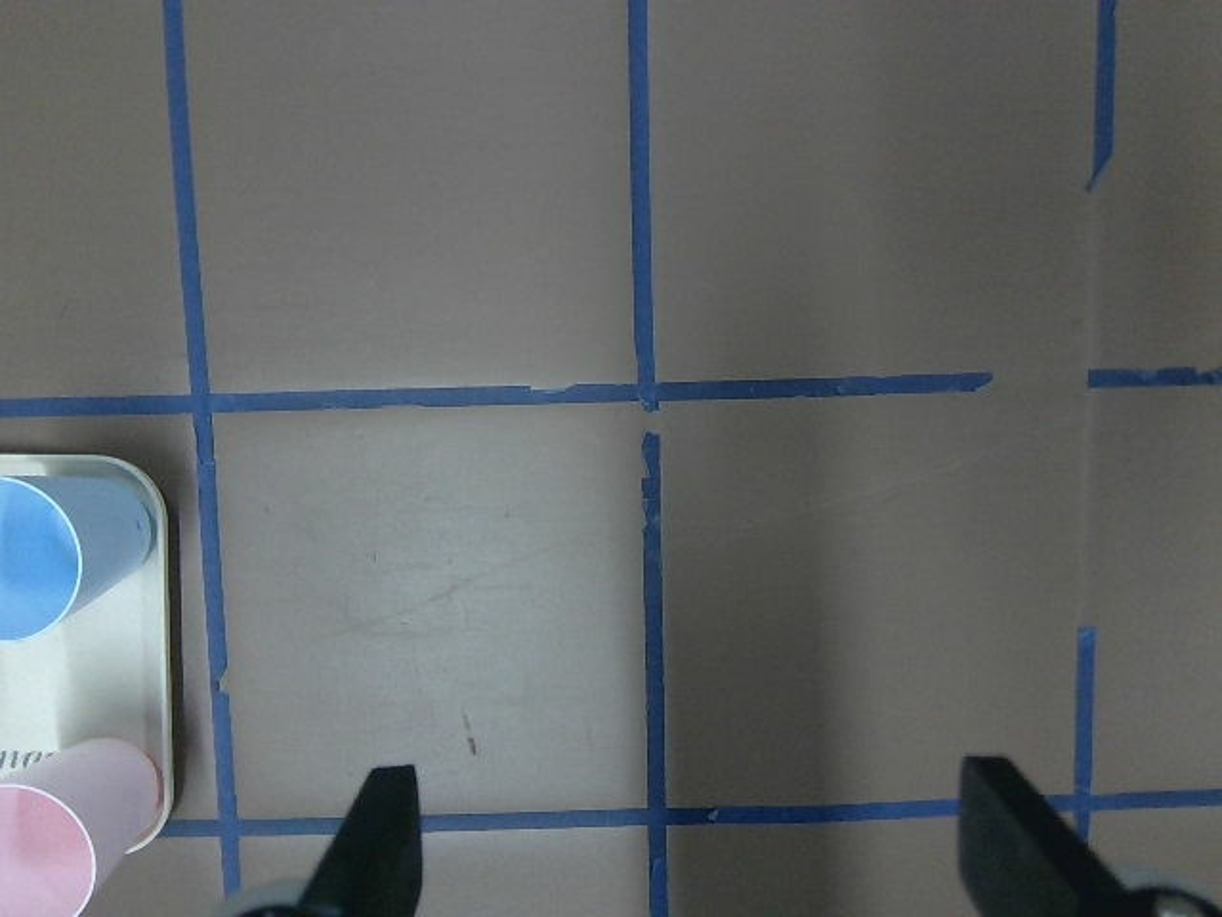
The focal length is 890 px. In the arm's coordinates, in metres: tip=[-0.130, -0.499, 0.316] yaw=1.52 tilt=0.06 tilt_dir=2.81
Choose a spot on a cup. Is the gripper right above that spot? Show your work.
Cup: pixel (73, 533)
Where the gripper would land: (635, 534)
Offset right in the image: about -0.254 m
Offset up in the image: about 0.018 m
Image right, in the arm's axes = (cos(yaw), sin(yaw)) = (cos(1.52), sin(1.52)) = (0.051, 0.999)
Image up, in the arm's axes = (-sin(yaw), cos(yaw)) = (-0.999, 0.051)
Move = offset right * image right + offset up * image up = -0.254 * (0.051, 0.999) + 0.018 * (-0.999, 0.051) = (-0.031, -0.253) m
Goal = tip + move = (-0.130, -0.499) + (-0.031, -0.253) = (-0.161, -0.752) m
Distance to move = sqrt((-0.031)^2 + (-0.253)^2) = 0.255 m
Lined up (within 0.02 m)? 0.255 >= 0.02, so no
